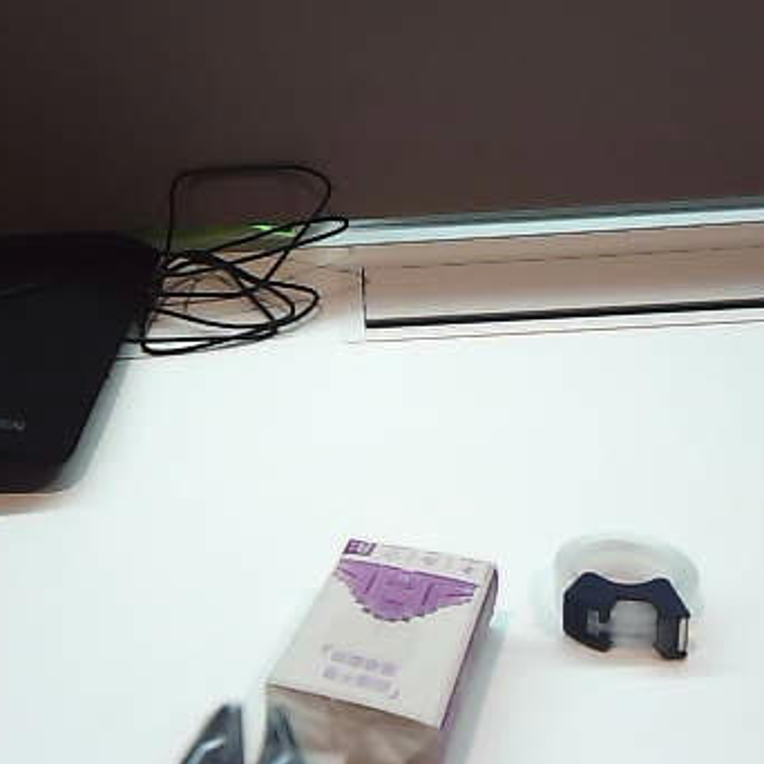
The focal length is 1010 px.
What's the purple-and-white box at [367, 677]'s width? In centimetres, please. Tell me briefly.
It measures about 5.3 centimetres.
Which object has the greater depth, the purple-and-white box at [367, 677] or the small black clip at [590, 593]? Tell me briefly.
the small black clip
